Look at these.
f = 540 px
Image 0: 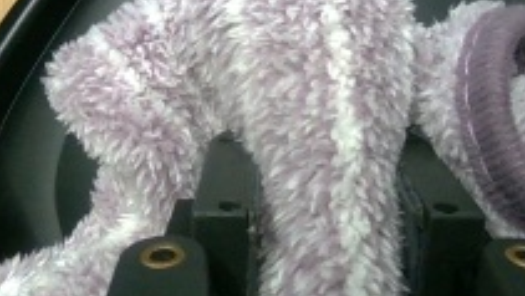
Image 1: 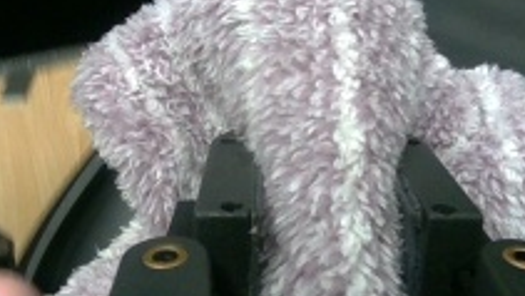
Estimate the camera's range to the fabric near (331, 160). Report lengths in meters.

0.088 m.

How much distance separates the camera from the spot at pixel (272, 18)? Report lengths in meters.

0.098 m.

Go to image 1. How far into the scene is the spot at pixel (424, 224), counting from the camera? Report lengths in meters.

0.077 m.

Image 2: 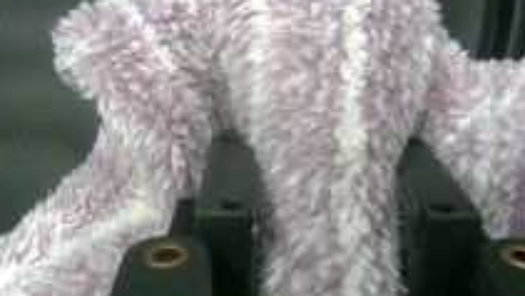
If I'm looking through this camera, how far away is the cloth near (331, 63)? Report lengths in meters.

0.097 m.

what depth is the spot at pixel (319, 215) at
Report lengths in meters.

0.086 m.

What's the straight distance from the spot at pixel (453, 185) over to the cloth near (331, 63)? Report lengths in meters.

0.030 m.

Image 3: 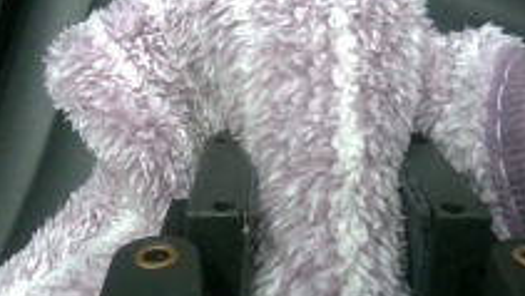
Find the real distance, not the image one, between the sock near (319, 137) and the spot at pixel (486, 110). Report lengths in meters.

0.036 m.

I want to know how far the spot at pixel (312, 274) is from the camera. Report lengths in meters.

0.081 m.

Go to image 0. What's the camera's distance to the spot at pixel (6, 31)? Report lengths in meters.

0.141 m.

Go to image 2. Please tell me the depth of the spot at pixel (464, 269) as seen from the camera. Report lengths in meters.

0.077 m.

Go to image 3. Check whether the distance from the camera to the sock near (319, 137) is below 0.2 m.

Yes.

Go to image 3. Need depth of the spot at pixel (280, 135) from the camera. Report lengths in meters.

0.091 m.

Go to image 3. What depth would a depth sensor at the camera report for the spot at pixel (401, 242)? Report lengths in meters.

0.085 m.

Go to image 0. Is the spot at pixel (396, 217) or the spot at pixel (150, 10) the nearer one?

The spot at pixel (396, 217).

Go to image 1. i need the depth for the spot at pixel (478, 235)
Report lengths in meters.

0.076 m.

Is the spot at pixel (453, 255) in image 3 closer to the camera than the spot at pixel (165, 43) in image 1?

Yes.

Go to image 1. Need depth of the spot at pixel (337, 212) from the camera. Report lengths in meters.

0.083 m.

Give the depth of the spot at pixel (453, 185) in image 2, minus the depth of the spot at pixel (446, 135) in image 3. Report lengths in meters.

-0.020 m.

